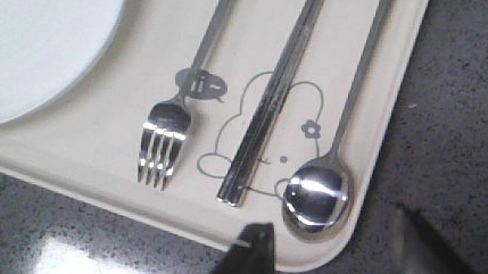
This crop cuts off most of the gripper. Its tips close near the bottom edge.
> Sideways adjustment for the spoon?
0.8 centimetres to the left.
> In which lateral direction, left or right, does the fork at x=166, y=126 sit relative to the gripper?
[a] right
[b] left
[b]
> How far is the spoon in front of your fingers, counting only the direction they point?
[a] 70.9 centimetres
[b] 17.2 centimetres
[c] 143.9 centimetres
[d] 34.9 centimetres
[b]
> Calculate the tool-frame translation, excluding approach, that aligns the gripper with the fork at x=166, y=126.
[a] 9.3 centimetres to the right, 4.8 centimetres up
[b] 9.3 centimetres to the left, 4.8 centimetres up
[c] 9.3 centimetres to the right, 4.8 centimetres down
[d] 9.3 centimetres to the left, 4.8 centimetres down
[d]
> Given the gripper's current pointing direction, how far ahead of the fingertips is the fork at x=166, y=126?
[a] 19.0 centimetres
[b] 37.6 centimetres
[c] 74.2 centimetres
[a]
